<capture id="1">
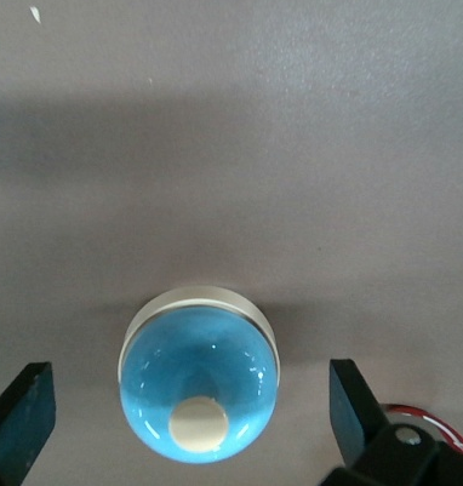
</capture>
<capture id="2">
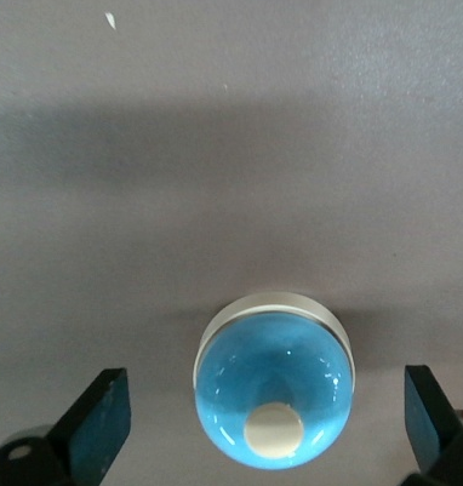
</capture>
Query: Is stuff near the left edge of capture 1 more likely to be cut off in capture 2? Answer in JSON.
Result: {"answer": "no"}
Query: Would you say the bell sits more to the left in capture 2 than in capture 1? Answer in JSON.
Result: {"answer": "no"}
